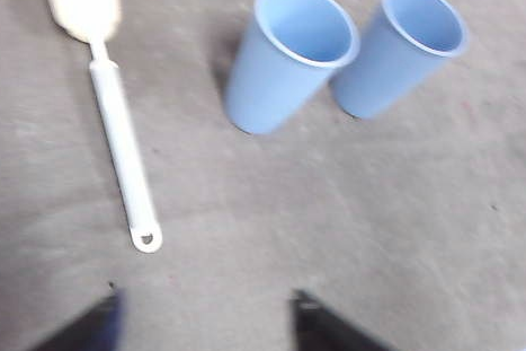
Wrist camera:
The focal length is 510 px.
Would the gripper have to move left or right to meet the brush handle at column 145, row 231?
left

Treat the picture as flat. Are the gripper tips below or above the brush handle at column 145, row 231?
below

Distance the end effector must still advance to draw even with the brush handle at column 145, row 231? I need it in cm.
23.0 cm

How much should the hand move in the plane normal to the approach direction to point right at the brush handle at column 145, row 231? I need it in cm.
left: 4.6 cm, down: 7.8 cm

